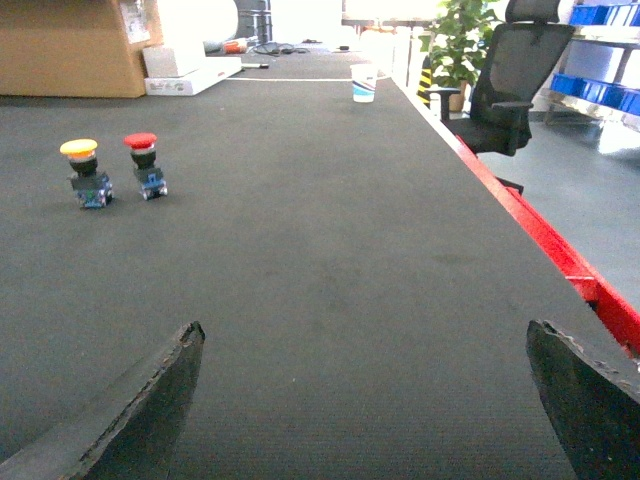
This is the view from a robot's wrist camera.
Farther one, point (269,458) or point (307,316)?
point (307,316)
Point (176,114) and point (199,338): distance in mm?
about 984 mm
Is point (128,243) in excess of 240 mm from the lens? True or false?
true
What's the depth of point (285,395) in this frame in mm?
about 273 mm
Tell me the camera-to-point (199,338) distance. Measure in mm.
about 100 mm
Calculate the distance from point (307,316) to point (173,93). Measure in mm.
about 1056 mm
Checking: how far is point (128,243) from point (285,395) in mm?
about 268 mm
